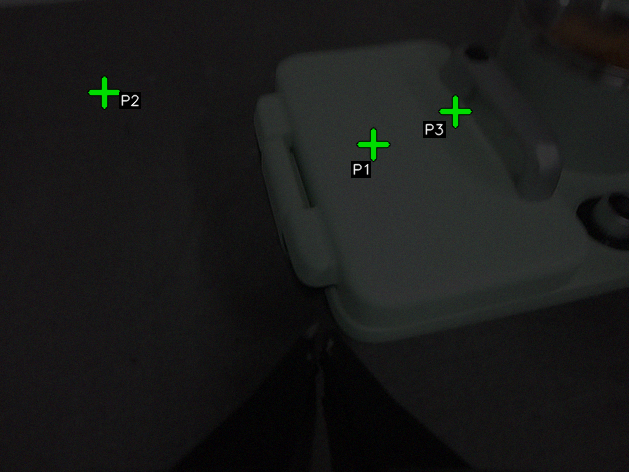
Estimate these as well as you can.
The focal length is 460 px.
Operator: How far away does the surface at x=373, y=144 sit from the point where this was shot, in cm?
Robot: 34 cm
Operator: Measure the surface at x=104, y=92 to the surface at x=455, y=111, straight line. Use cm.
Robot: 37 cm
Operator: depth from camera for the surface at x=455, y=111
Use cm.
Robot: 36 cm
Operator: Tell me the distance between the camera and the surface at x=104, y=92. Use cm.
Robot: 49 cm
